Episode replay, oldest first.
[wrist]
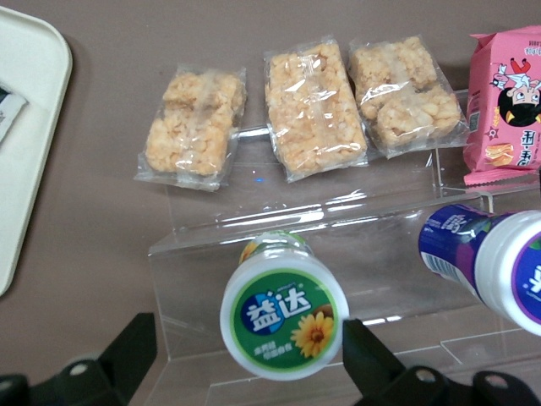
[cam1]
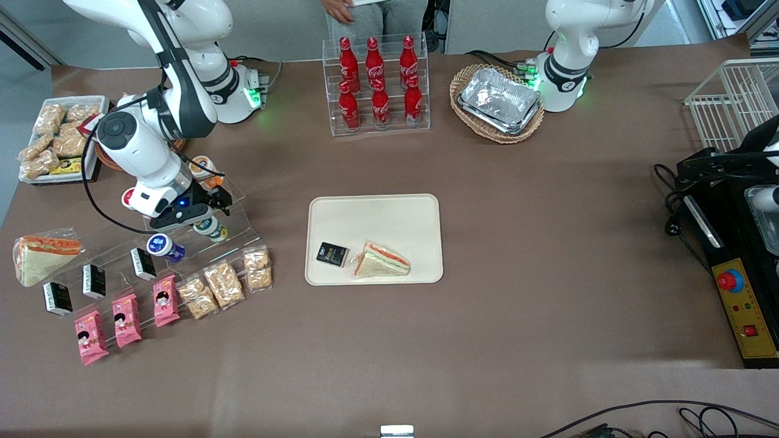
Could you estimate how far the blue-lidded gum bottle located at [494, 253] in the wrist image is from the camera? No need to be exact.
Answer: 14 centimeters
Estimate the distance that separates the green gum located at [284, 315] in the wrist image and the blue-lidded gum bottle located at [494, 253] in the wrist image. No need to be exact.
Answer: 10 centimeters
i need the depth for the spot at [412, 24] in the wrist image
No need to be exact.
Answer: 30 centimeters
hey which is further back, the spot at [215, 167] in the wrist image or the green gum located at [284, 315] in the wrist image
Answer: The spot at [215, 167] in the wrist image
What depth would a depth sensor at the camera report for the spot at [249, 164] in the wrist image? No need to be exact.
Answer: 30 centimeters
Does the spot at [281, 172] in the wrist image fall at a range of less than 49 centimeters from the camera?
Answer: Yes
